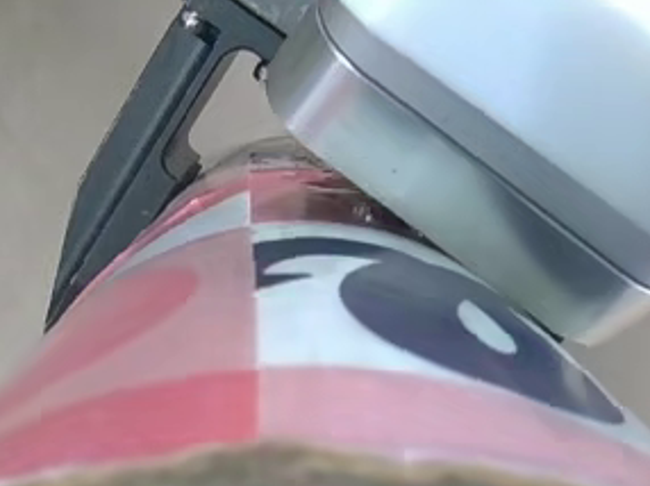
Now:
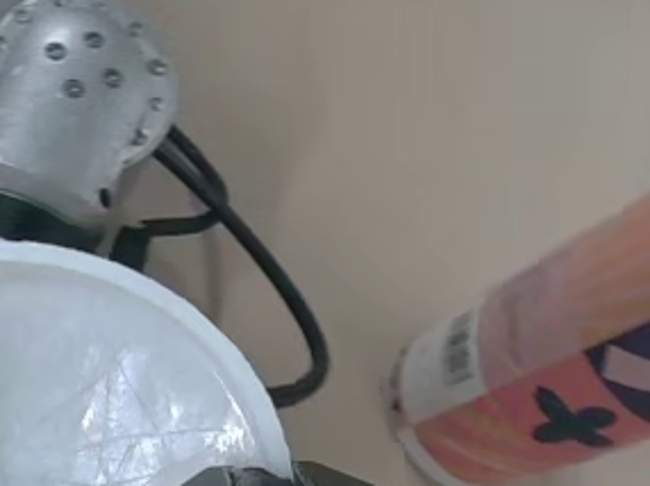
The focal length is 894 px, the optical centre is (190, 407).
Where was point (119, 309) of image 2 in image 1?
moved
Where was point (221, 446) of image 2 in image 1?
out of view
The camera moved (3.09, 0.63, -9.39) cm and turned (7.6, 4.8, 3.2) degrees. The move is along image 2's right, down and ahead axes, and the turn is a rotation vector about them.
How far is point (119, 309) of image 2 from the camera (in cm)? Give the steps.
In image 1: it moved, so can't triangulate
Depth by eye ≈ 11.0 cm
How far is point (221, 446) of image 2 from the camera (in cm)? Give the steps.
In image 1: out of view, so can't triangulate
Depth by eye ≈ 10.9 cm
